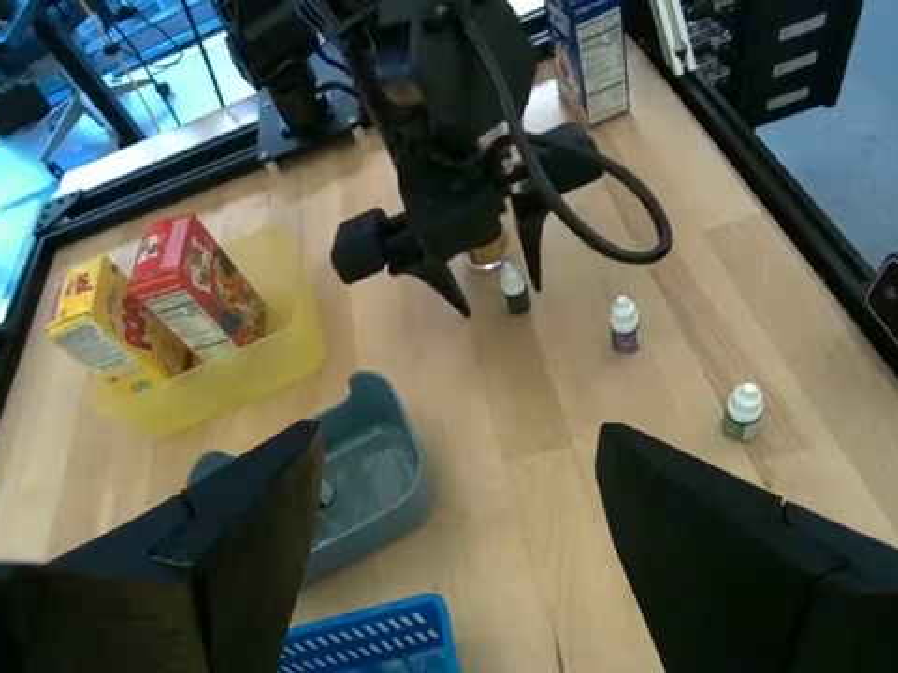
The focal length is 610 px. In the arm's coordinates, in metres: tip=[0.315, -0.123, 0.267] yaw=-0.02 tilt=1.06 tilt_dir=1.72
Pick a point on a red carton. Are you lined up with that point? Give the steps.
Red carton: at (191, 286)
Spot straight below the gripper: below the image
Offset right in the image: about -0.224 m
Offset up in the image: about 0.262 m
Image right, in the arm's axes = (cos(yaw), sin(yaw)) = (cos(-0.02), sin(-0.02)) = (1.000, -0.020)
Image up, in the arm's axes = (-sin(yaw), cos(yaw)) = (0.020, 1.000)
Move = offset right * image right + offset up * image up = -0.224 * (1.000, -0.020) + 0.262 * (0.020, 1.000) = (-0.219, 0.266) m
New position = tip + move = (0.315, -0.123) + (-0.219, 0.266) = (0.096, 0.143) m
Distance to move = sqrt((-0.219)^2 + 0.266^2) = 0.345 m
Lined up (within 0.02 m)? 0.345 >= 0.02, so no
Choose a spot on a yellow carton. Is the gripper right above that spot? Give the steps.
Yellow carton: at (103, 328)
Spot straight below the gripper: below the image
Offset right in the image: about -0.292 m
Offset up in the image: about 0.236 m
Image right, in the arm's axes = (cos(yaw), sin(yaw)) = (cos(-0.02), sin(-0.02)) = (1.000, -0.020)
Image up, in the arm's axes = (-sin(yaw), cos(yaw)) = (0.020, 1.000)
Move = offset right * image right + offset up * image up = -0.292 * (1.000, -0.020) + 0.236 * (0.020, 1.000) = (-0.287, 0.242) m
New position = tip + move = (0.315, -0.123) + (-0.287, 0.242) = (0.028, 0.119) m
Distance to move = sqrt((-0.287)^2 + 0.242^2) = 0.375 m
Lined up (within 0.02 m)? 0.375 >= 0.02, so no
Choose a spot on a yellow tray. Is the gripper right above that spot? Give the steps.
Yellow tray: at (281, 357)
Spot straight below the gripper: below the image
Offset right in the image: about -0.181 m
Offset up in the image: about 0.234 m
Image right, in the arm's axes = (cos(yaw), sin(yaw)) = (cos(-0.02), sin(-0.02)) = (1.000, -0.020)
Image up, in the arm's axes = (-sin(yaw), cos(yaw)) = (0.020, 1.000)
Move = offset right * image right + offset up * image up = -0.181 * (1.000, -0.020) + 0.234 * (0.020, 1.000) = (-0.176, 0.238) m
New position = tip + move = (0.315, -0.123) + (-0.176, 0.238) = (0.139, 0.115) m
Distance to move = sqrt((-0.176)^2 + 0.238^2) = 0.296 m
Lined up (within 0.02 m)? 0.296 >= 0.02, so no
